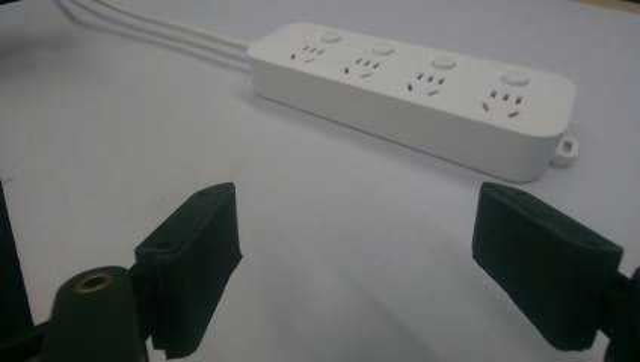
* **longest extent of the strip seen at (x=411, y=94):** 188 mm
